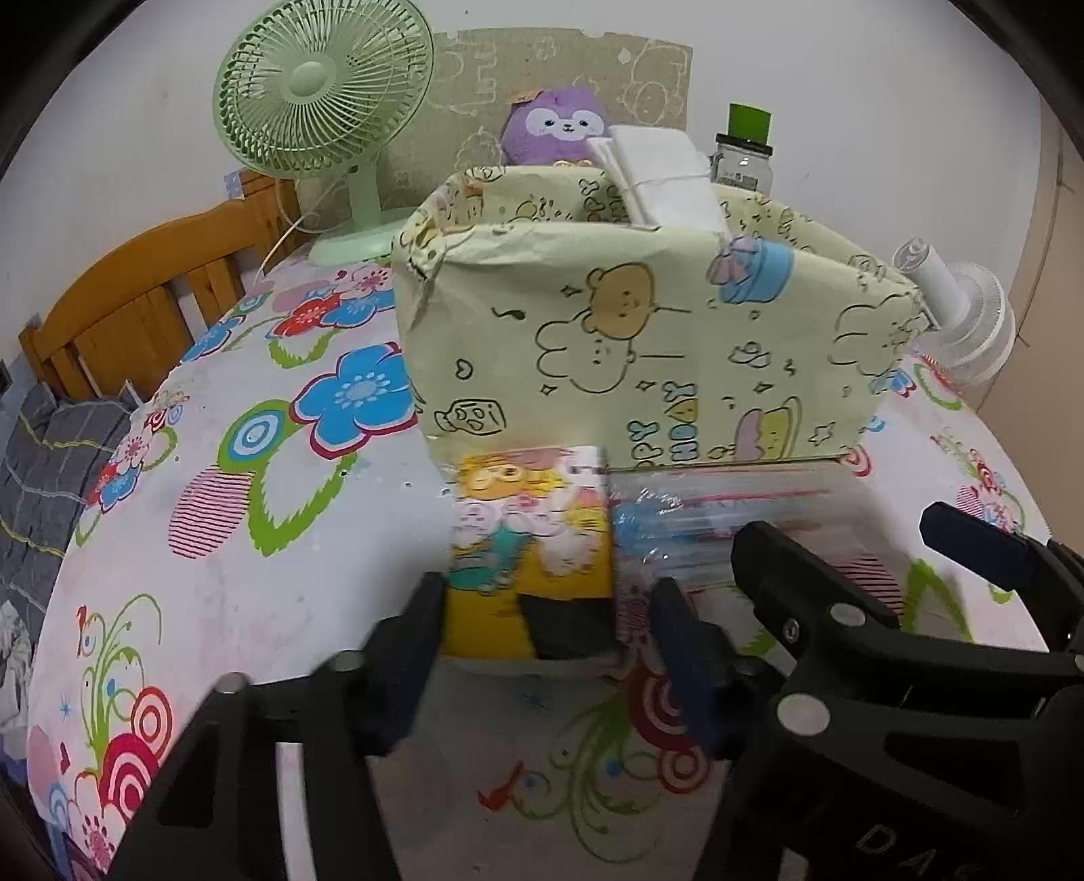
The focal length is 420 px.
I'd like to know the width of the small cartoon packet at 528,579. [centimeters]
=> About 4.4 cm.
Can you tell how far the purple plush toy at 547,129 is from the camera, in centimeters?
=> About 35.0 cm.
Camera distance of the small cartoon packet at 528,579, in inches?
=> About 4.3 in.
